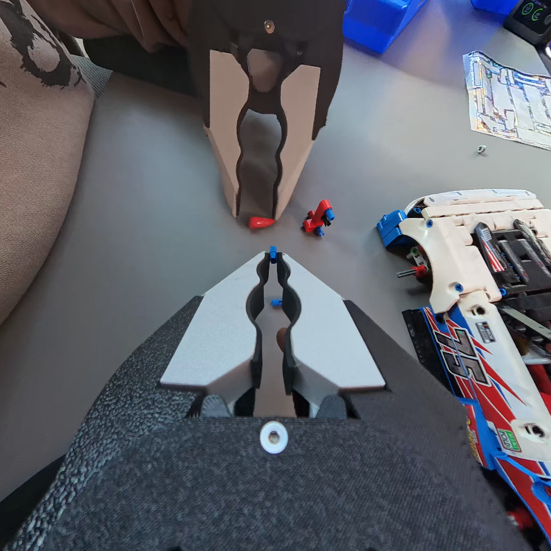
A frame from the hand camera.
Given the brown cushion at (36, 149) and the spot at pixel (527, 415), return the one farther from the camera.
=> Looks like the brown cushion at (36, 149).
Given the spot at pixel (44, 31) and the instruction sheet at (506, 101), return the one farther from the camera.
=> Looks like the instruction sheet at (506, 101).
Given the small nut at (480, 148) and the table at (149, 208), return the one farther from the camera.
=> Looks like the small nut.
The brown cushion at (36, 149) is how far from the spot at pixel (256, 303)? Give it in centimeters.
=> I'd say 19.5 centimeters.
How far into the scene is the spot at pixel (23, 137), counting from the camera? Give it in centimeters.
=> Around 15.4 centimeters.
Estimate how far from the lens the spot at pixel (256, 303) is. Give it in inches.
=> It's 4.0 inches away.
